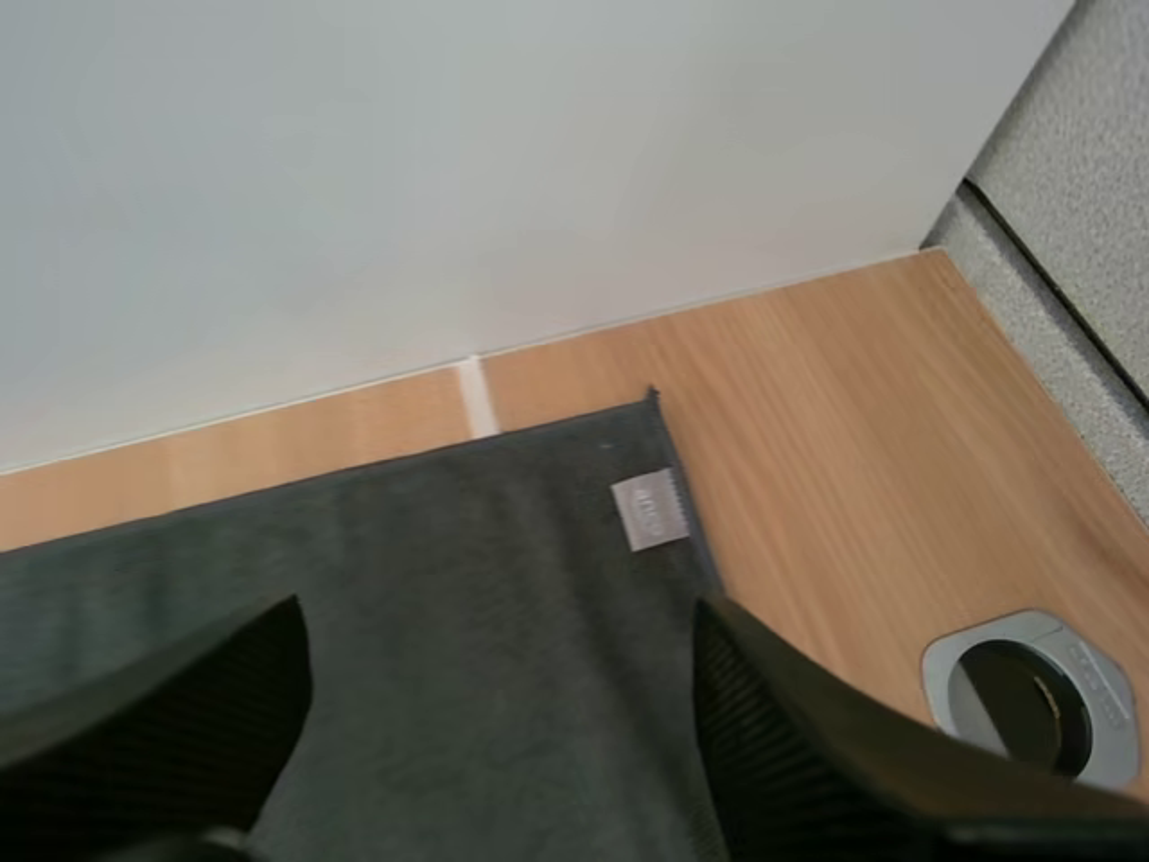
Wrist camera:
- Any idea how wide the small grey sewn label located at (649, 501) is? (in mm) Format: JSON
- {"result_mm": 25}
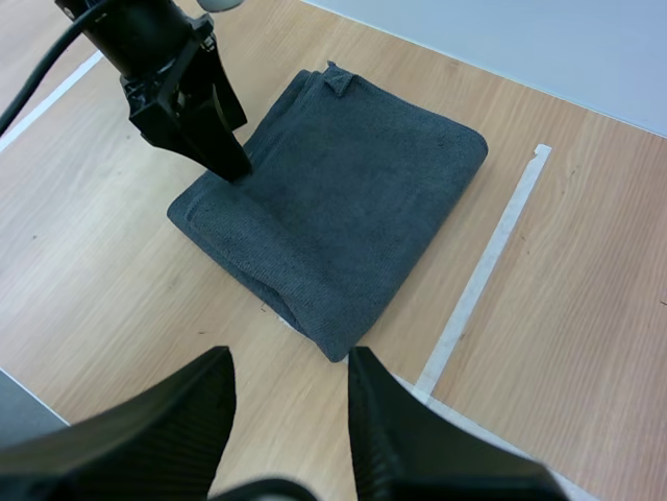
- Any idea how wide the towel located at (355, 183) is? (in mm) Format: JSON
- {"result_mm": 208}
